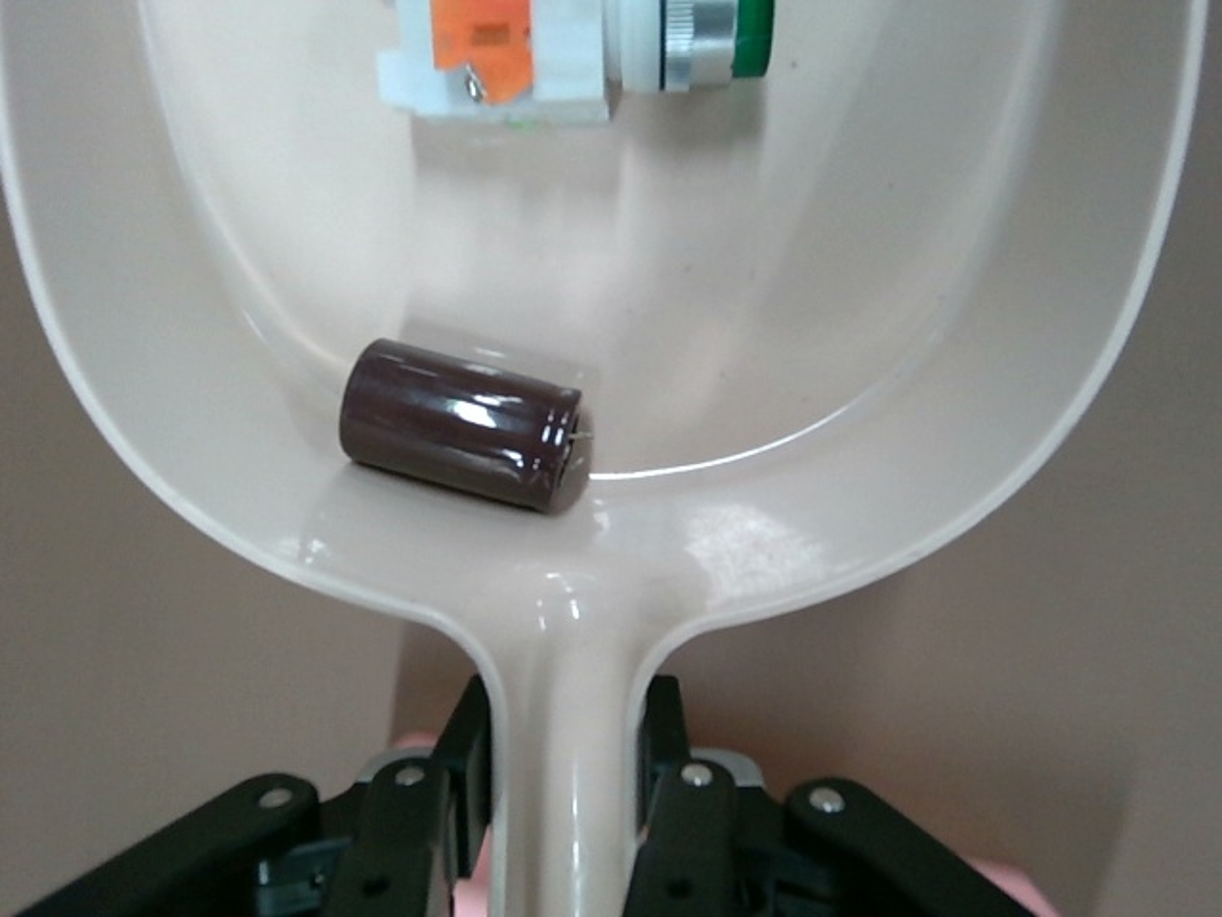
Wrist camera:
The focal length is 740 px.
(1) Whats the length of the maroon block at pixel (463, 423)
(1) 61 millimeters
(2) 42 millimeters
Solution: 1
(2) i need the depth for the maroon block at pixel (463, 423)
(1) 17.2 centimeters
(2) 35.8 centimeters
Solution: 1
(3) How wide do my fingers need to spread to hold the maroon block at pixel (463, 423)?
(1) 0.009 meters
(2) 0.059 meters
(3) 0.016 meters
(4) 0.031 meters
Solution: 4
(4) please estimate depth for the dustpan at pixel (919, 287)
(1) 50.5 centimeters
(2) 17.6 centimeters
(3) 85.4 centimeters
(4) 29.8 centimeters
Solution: 2
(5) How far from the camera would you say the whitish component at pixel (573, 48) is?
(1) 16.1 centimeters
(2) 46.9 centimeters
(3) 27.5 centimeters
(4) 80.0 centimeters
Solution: 1
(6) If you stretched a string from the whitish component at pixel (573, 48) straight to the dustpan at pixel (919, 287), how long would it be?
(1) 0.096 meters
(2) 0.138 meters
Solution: 1
